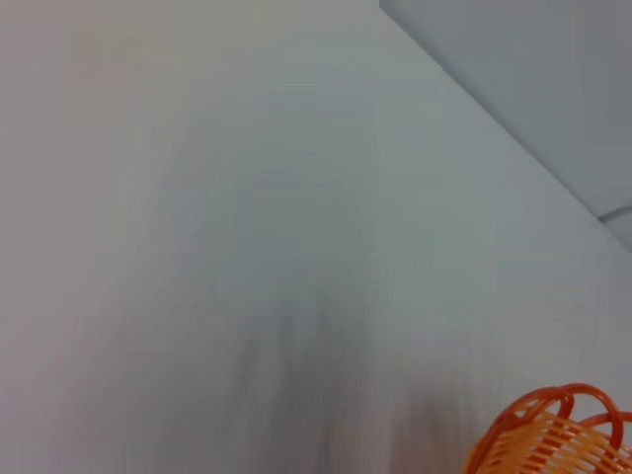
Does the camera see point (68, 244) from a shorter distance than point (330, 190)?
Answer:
yes
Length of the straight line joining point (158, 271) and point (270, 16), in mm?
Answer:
I'd say 163 millimetres.
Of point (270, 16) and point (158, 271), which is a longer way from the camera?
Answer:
Point (270, 16) lies farther out.
